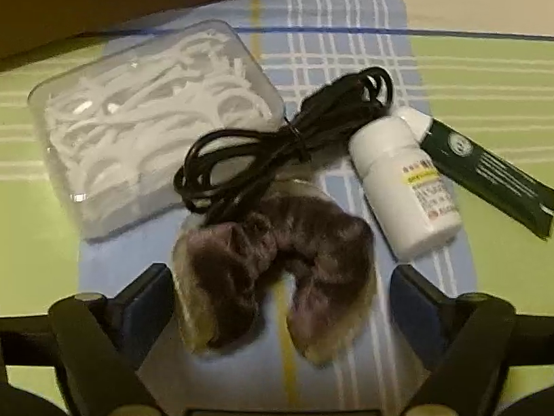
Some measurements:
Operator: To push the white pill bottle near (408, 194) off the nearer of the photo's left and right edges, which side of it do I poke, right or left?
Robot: left
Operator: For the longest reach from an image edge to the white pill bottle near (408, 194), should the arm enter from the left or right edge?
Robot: left
